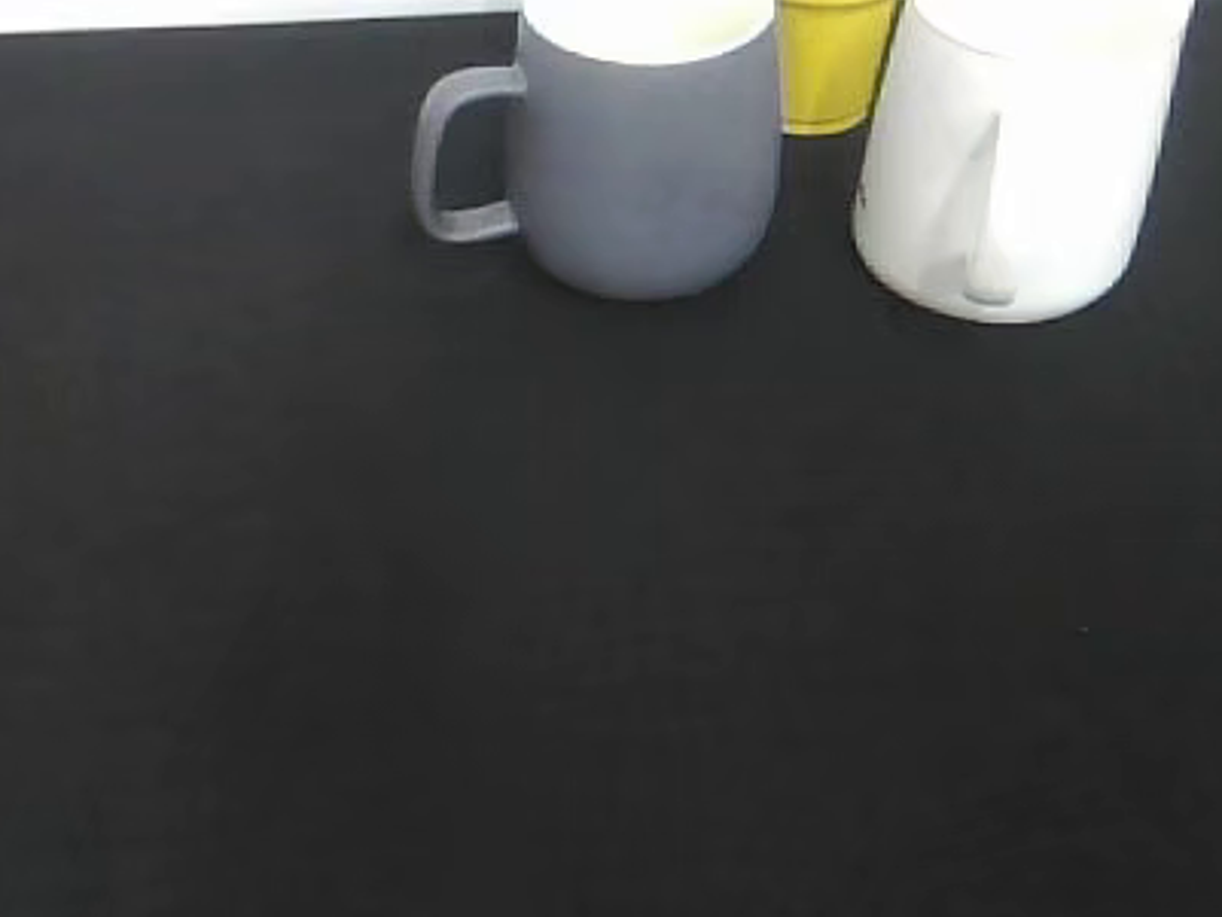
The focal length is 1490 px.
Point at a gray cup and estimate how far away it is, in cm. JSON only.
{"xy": [638, 159], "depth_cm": 44.7}
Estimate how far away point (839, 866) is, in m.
0.338
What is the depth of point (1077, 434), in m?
0.437
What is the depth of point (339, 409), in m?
0.452
